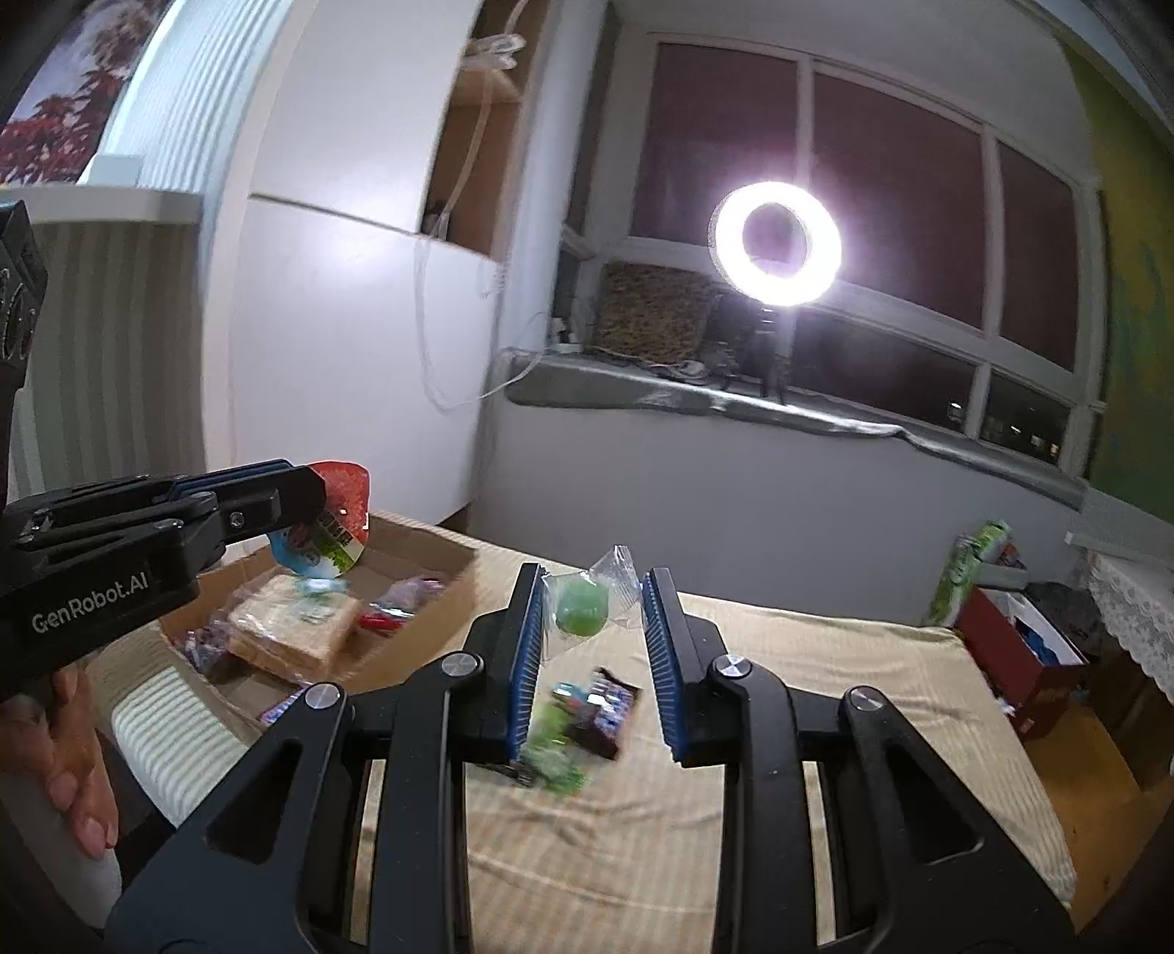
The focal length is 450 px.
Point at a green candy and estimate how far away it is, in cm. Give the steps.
Pixel: (580, 614)
Opposite edges: (558, 602), (607, 611)
Apparent span = sqrt((607 - 558)**2 + (611 - 602)**2) = 50 px
Real span ~ 1.3 cm
Depth = focal length * real span / apparent span = 450 * 1.3 / 50 = 11.7 cm
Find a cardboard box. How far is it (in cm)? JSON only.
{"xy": [373, 660], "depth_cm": 23.4}
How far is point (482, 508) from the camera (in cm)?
99.1
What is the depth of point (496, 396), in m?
0.92
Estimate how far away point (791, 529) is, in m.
0.83
